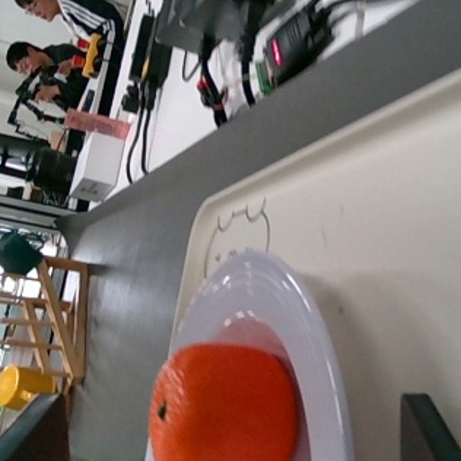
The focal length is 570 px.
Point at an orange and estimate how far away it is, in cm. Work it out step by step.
Pixel: (223, 400)
Opposite edges: (149, 421), (296, 421)
Size in the image = 296 - 149 = 147 px
True size: about 6.6 cm
Depth = focal length * true size / size in the image = 570 * 6.6 / 147 = 25.6 cm
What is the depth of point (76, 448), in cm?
77.5
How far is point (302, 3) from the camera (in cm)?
41.8
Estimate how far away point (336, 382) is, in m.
0.18
